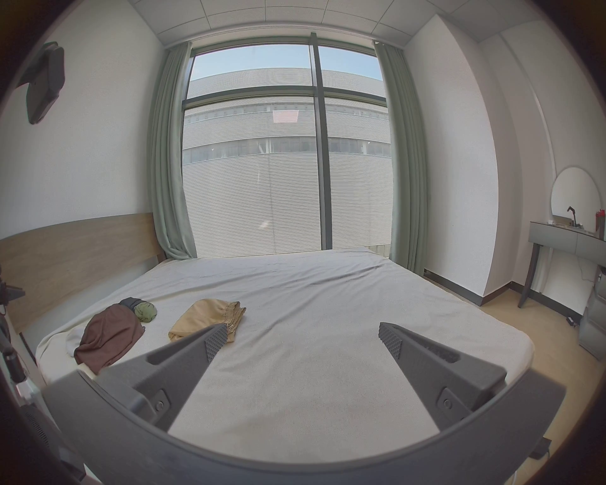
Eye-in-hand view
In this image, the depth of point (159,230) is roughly 1.18 m.
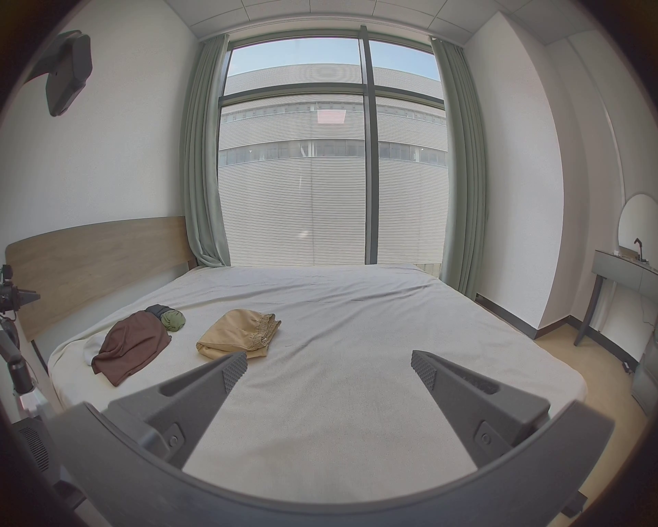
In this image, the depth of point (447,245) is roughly 1.41 m.
